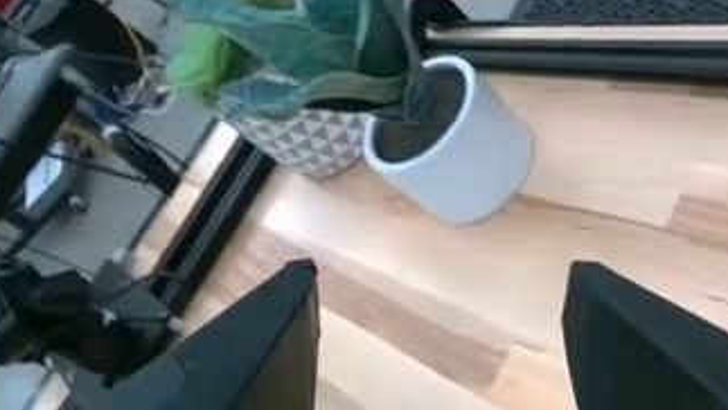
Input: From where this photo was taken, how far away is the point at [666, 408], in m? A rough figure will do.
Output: 0.08
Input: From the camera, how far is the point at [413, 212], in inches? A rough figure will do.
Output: 22
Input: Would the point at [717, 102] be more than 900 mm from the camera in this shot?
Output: No.
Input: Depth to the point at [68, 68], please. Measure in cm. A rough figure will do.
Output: 107
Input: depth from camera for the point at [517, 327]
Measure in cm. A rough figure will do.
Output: 44
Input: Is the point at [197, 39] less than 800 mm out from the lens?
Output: Yes.
